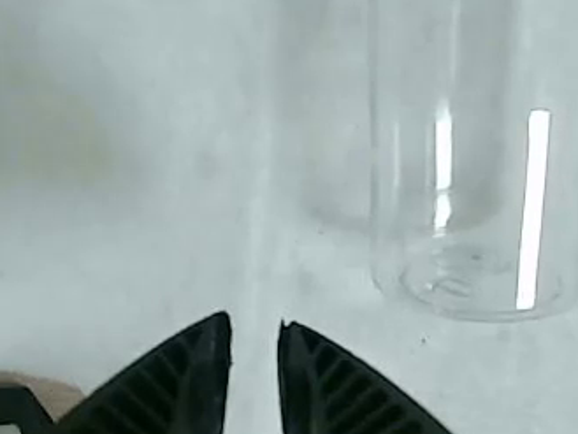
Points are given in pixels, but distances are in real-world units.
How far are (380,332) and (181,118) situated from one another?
0.212 feet

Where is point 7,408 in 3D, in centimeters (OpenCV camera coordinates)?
(-6.1, 4.1, 17.1)

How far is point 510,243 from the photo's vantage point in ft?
0.565

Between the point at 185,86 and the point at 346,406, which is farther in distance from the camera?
the point at 185,86

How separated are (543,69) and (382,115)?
3.4 cm

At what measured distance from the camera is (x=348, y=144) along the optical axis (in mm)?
162

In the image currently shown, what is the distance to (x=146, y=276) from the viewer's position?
167mm

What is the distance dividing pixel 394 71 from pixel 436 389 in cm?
7.5

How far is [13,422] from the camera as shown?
6.74 inches

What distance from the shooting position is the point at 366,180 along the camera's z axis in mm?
165

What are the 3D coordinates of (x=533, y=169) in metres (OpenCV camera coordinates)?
(0.052, -0.010, 0.167)

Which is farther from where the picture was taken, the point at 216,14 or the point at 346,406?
the point at 216,14

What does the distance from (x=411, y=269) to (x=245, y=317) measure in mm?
38

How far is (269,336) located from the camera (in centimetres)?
17.4

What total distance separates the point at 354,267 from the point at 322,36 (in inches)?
1.93

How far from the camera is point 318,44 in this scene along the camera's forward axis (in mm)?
155

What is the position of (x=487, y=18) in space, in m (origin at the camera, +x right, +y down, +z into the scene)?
(0.039, -0.038, 0.156)

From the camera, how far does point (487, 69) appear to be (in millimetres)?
159

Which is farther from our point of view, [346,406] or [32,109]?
[32,109]

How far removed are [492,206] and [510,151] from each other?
0.040 ft

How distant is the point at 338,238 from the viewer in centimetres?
16.8
